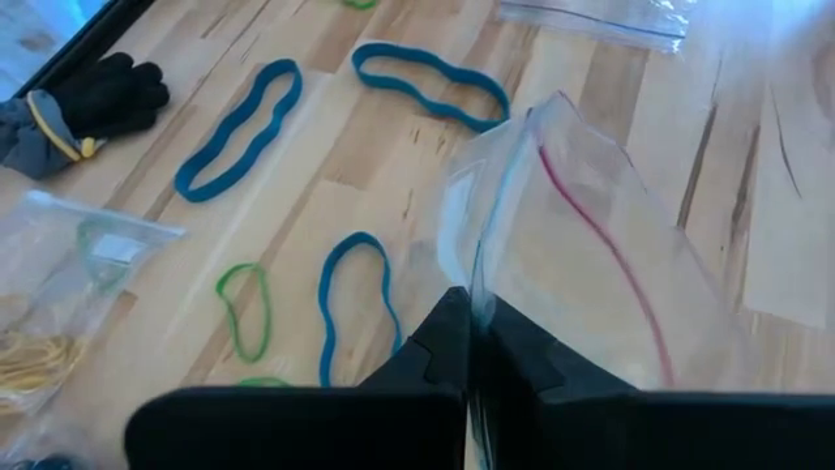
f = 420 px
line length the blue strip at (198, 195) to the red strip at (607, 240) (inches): 13
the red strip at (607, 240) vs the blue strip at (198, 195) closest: red strip
